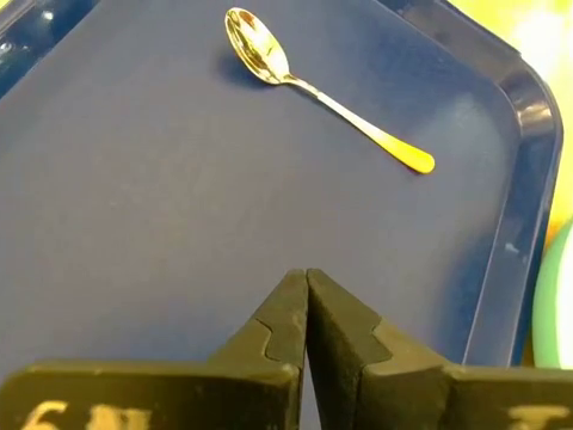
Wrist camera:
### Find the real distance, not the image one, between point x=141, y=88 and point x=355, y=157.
roughly 14.1 cm

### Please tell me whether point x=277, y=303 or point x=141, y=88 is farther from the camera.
Point x=141, y=88 lies farther out.

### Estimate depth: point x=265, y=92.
The camera is 25.4 cm from point x=265, y=92.

